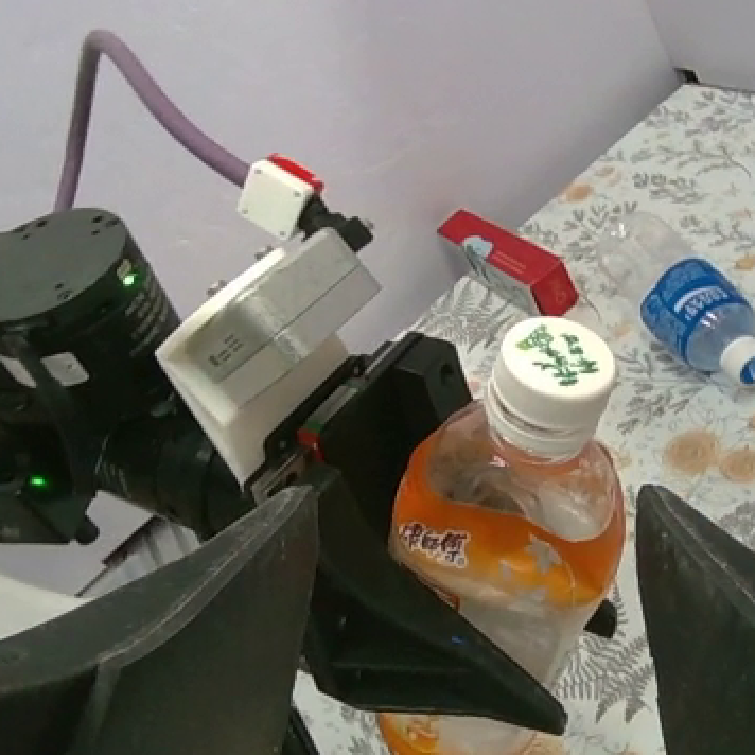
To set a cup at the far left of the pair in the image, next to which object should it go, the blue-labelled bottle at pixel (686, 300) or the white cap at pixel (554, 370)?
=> the white cap
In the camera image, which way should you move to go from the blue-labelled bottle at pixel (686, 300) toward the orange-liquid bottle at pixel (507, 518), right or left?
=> left
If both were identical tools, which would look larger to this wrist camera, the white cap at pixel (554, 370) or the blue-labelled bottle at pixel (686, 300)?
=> the white cap
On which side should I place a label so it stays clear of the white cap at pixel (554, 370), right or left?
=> left
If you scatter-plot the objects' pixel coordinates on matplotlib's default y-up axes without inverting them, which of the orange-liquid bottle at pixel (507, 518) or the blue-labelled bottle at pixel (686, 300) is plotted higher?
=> the orange-liquid bottle
